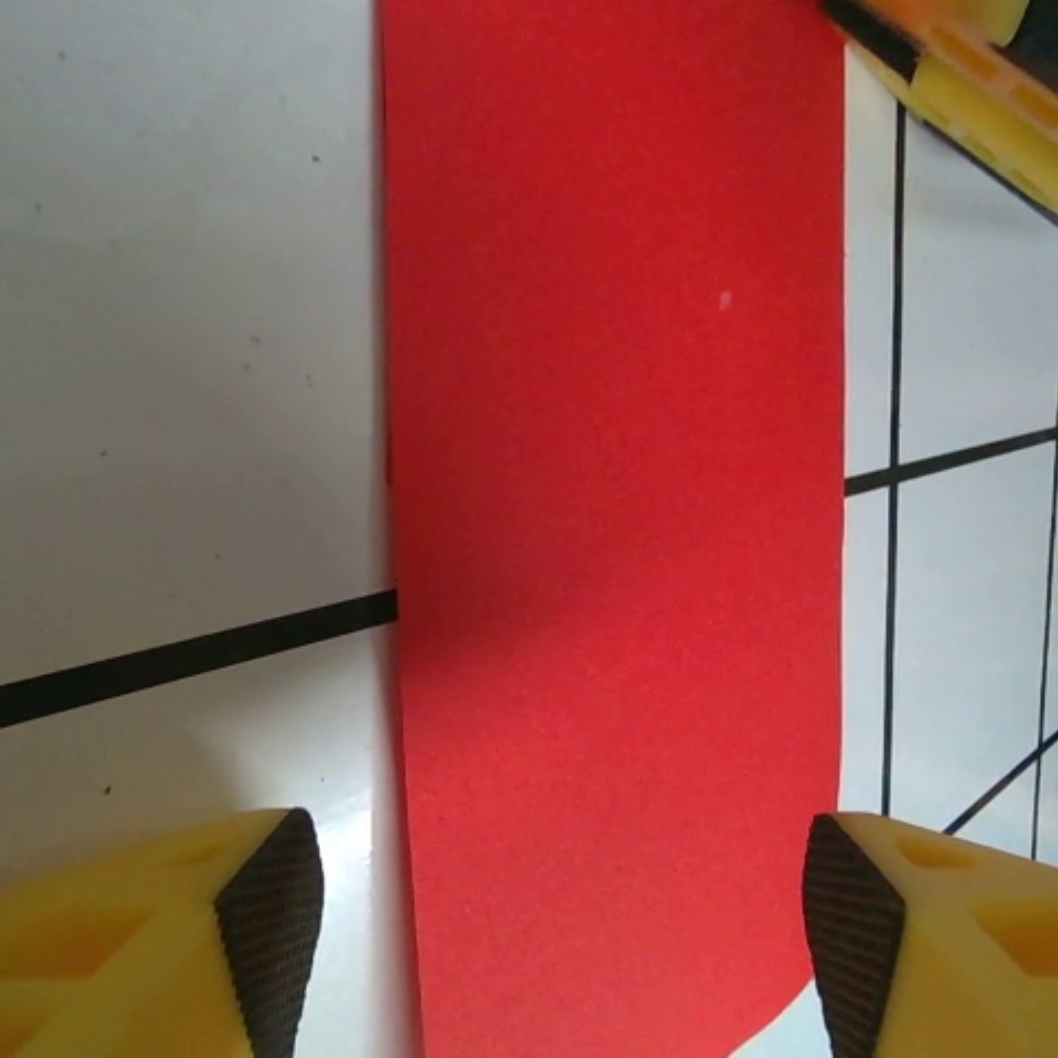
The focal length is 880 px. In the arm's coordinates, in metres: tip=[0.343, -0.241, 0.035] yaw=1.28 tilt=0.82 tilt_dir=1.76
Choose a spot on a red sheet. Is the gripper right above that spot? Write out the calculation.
Red sheet: pixel (613, 175)
Where the gripper would land: (421, 782)
Gap right in the image: about 0.033 m
Gap up in the image: about 0.082 m
Image right, in the arm's axes = (cos(yaw), sin(yaw)) = (cos(1.28), sin(1.28)) = (0.287, 0.958)
Image up, in the arm's axes = (-sin(yaw), cos(yaw)) = (-0.958, 0.287)
Move = gap right * image right + gap up * image up = 0.033 * (0.287, 0.958) + 0.082 * (-0.958, 0.287) = (-0.069, 0.055) m
Goal = tip + move = (0.343, -0.241) + (-0.069, 0.055) = (0.274, -0.186) m
Distance to move = sqrt((-0.069)^2 + 0.055^2) = 0.088 m
Lined up (within 0.02 m)? 0.088 >= 0.02, so no
